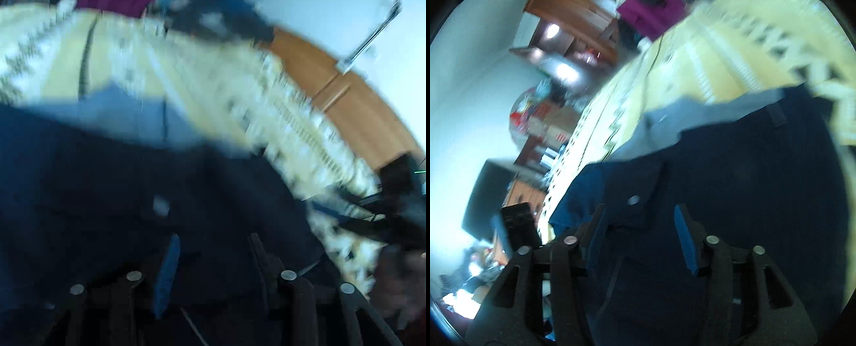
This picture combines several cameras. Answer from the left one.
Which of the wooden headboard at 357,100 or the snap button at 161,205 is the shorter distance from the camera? In the comparison between the wooden headboard at 357,100 and the snap button at 161,205, the closer to the camera is the snap button.
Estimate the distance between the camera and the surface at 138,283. The z-distance from the camera to the surface at 138,283 is 6.8 cm.
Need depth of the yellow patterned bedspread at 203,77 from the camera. From the lens, the yellow patterned bedspread at 203,77 is about 53.0 cm away.
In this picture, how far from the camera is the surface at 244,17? The distance from the camera to the surface at 244,17 is 108.1 cm.
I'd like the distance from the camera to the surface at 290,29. The camera is separated from the surface at 290,29 by 108.7 cm.
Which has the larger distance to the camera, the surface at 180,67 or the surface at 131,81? Of the two, the surface at 180,67 and the surface at 131,81, the farther is the surface at 180,67.
